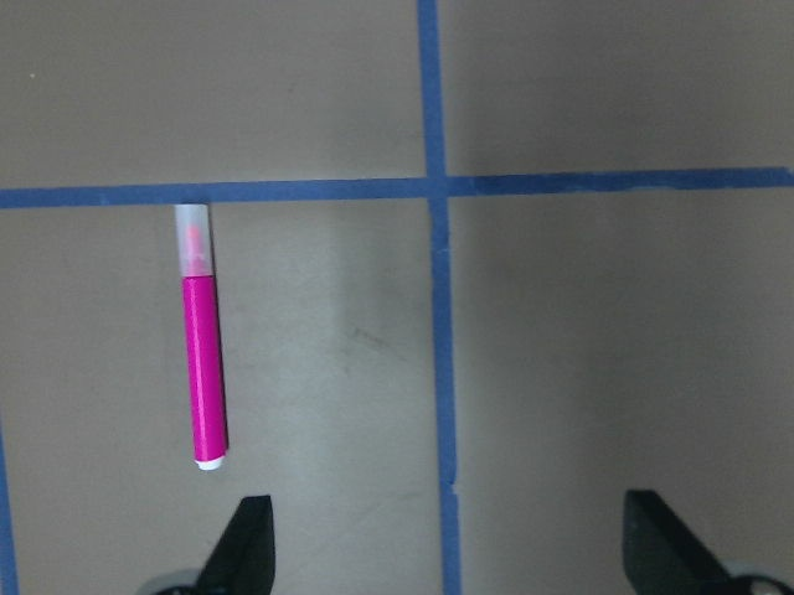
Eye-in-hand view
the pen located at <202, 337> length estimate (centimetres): 13.4
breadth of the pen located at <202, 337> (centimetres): 1.5
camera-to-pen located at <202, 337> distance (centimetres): 28.2
